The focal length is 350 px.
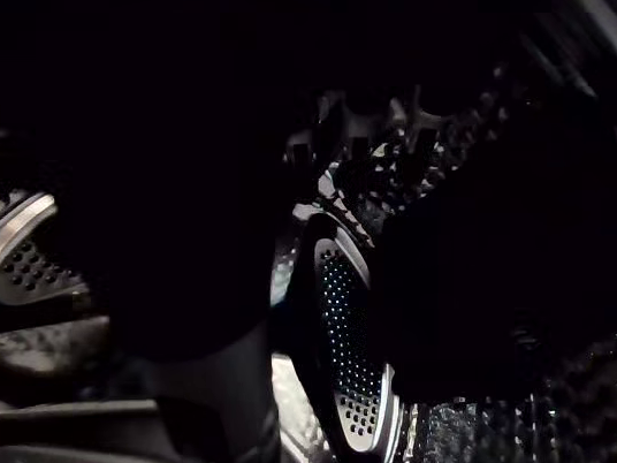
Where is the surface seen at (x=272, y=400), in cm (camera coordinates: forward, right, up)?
(7.3, -0.8, -3.5)

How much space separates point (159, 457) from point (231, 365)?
2.3 cm

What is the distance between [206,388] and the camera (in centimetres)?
6.2

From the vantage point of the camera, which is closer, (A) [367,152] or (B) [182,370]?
(B) [182,370]

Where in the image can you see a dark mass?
(503,274)

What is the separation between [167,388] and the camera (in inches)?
2.41

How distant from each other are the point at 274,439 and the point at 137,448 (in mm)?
27

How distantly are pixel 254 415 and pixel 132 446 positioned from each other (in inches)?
0.86

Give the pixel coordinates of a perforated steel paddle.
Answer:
(349, 364)

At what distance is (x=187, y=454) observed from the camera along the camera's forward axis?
6.5cm

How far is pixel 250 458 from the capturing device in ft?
0.23

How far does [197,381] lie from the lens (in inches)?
2.41

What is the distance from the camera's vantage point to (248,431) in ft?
0.23

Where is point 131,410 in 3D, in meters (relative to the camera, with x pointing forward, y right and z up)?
(0.065, -0.033, -0.033)

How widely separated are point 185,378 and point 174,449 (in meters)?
0.02

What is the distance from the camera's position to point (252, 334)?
62 millimetres

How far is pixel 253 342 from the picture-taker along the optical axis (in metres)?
0.06
